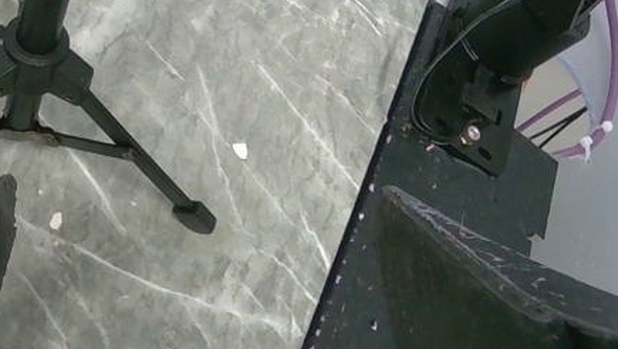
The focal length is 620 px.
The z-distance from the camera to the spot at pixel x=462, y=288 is 10.2 cm.
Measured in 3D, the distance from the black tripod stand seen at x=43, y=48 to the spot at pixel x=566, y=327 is 18.2 cm.
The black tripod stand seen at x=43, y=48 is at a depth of 19.9 cm.
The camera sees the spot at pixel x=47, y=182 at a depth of 27.4 cm.
